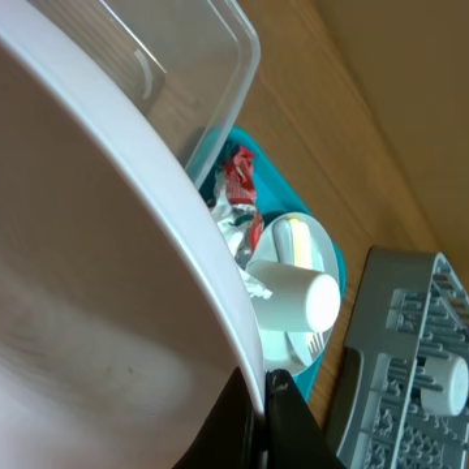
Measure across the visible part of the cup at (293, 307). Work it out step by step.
Real size ≈ 6.3 cm
Edges: (293, 266), (293, 331)
Apparent size = 331 - 266 = 65 px
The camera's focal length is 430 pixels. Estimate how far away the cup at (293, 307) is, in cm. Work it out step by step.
Distance from the camera = focal length × real size / apparent size = 430 × 6.3 / 65 = 41.7 cm
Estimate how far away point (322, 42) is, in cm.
56.3
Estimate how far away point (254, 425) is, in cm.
7.2
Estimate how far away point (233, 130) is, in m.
0.416
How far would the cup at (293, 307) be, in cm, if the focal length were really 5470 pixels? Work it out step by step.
Distance from the camera = focal length × real size / apparent size = 5470 × 6.3 / 65 = 530.2 cm
